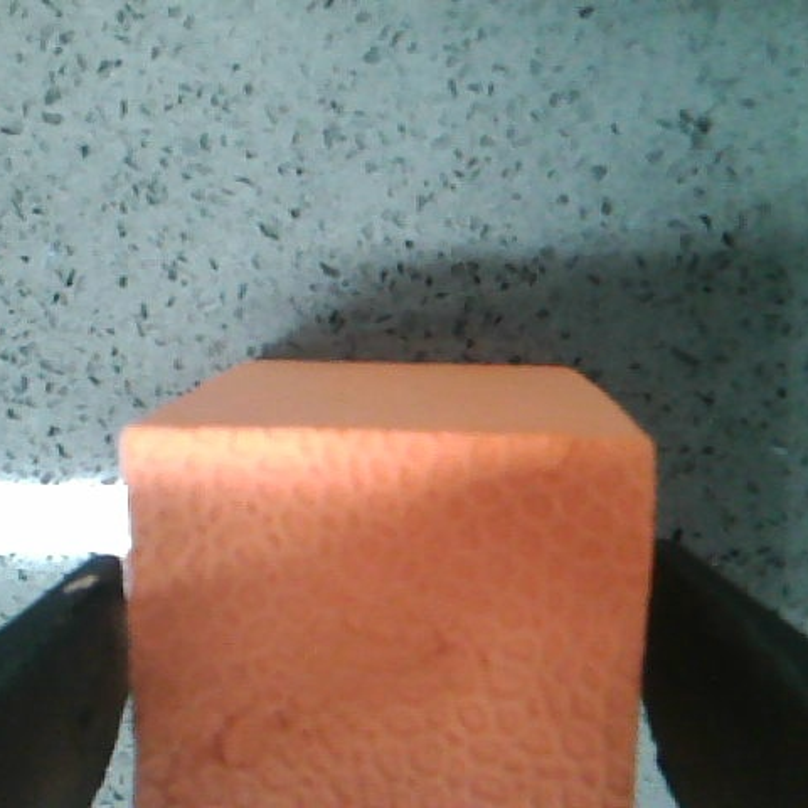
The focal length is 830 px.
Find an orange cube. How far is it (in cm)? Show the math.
Pixel: (389, 559)
Opposite edges: (132, 584), (648, 584)
Span in the image = 648 - 132 = 516 px
True span ≈ 5.8 cm
Depth = focal length × true span / span in the image = 830 × 5.8 / 516 = 9.3 cm
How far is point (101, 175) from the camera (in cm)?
15.2
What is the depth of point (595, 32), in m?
0.14
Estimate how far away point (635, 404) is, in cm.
15.1
